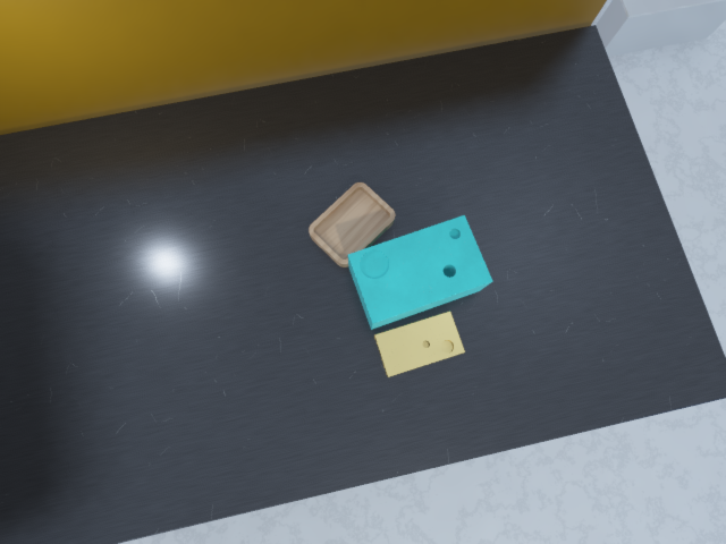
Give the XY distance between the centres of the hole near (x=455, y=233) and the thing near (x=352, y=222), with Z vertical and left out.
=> ~15.3 cm
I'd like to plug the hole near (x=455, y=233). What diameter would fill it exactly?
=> ~1.6 cm
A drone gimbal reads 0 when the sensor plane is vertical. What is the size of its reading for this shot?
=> ~77°
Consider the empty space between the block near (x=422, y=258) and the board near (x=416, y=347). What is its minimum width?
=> ~1.1 cm
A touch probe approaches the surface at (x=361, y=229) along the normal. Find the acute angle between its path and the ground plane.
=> ~90°
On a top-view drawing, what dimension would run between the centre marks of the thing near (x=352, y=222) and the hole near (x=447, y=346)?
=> ~24.0 cm
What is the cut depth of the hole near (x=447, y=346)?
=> ~1.1 cm
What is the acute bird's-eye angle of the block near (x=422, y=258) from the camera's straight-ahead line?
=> ~68°
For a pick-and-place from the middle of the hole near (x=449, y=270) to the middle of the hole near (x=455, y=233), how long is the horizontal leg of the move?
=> ~5.6 cm
